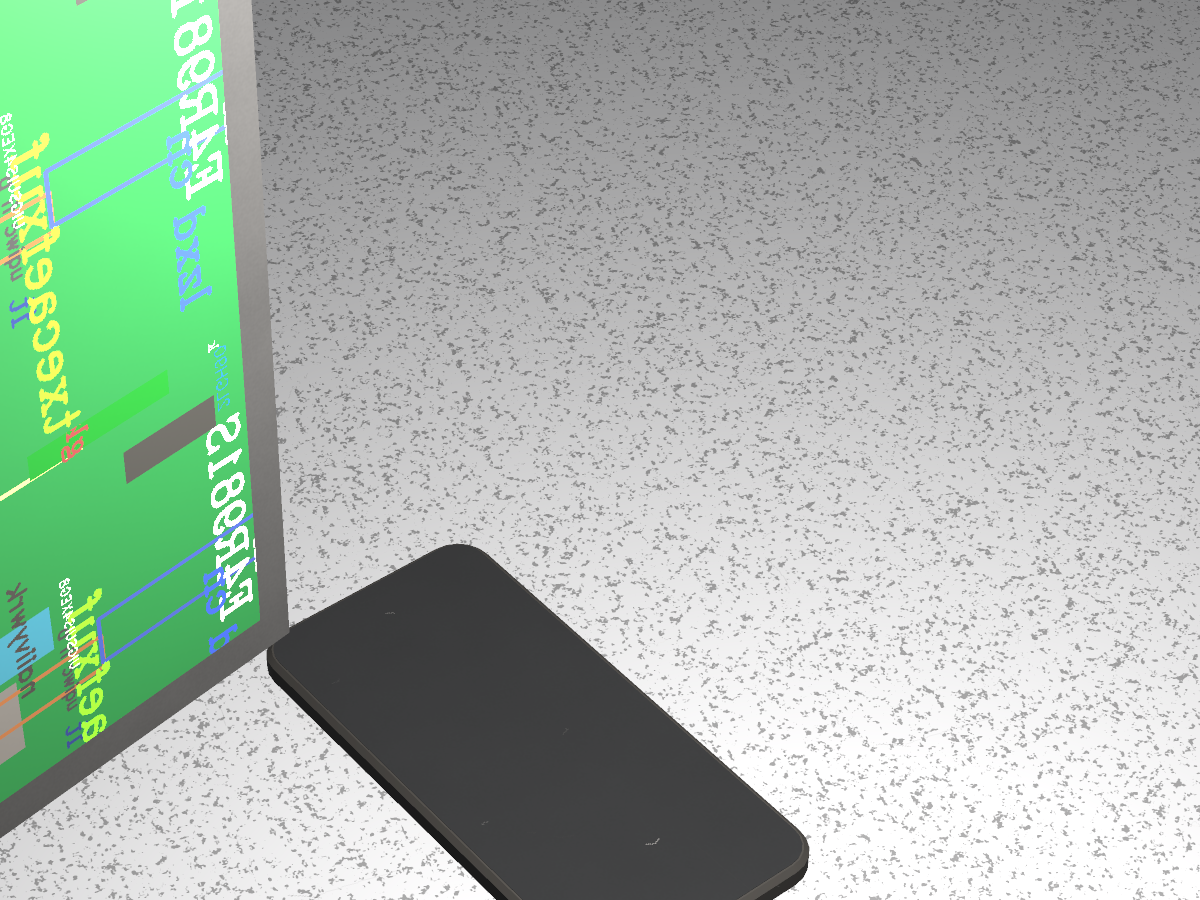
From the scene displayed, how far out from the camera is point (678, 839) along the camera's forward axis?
0.82m

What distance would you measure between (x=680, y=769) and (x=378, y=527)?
0.13 m

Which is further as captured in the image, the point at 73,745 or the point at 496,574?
the point at 496,574

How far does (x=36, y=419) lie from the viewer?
61.6cm

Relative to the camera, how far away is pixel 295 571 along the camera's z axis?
0.90 m

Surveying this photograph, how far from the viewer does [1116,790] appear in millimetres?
848

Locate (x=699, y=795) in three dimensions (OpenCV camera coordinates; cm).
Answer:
(2.7, 9.2, 83.2)

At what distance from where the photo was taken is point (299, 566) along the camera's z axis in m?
0.91

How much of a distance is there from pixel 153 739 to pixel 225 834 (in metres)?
0.04

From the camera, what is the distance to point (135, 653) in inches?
26.73

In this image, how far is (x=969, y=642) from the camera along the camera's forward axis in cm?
88.9

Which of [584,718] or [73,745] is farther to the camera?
[584,718]

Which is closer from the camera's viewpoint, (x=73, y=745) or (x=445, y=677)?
(x=73, y=745)

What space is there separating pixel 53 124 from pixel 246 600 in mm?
156

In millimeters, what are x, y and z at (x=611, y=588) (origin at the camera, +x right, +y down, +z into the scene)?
(3, 40, 902)

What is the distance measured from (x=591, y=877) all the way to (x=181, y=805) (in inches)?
4.49

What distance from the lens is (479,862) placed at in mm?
814

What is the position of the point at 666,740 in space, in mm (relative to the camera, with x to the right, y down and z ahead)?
(18, 79, 847)

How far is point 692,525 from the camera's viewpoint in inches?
36.32

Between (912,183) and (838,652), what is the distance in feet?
0.74

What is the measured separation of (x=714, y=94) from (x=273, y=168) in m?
0.16
